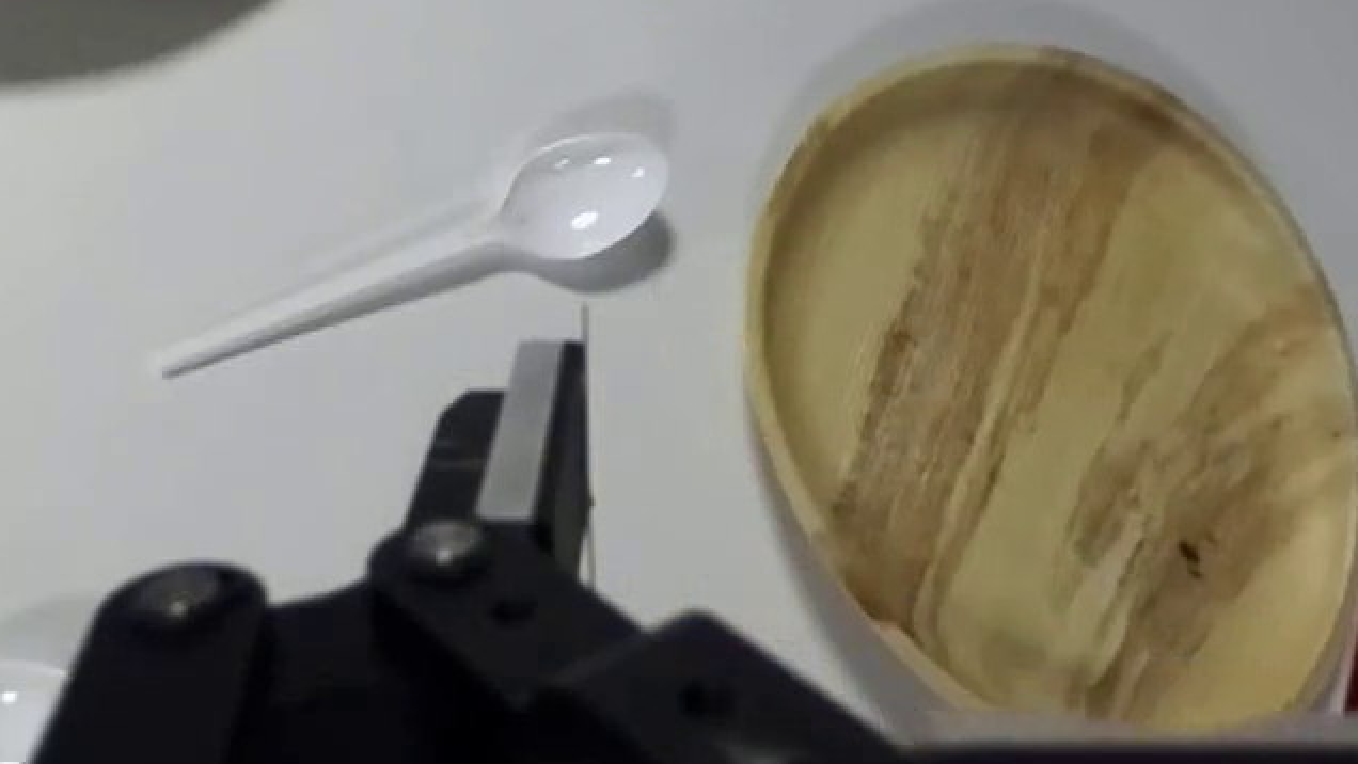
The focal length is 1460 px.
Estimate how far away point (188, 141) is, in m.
0.427
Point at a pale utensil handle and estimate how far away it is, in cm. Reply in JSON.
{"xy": [428, 261], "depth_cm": 44.3}
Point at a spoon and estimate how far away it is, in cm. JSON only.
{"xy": [581, 197], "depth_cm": 46.7}
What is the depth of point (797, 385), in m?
0.476
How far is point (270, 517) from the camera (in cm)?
40.0
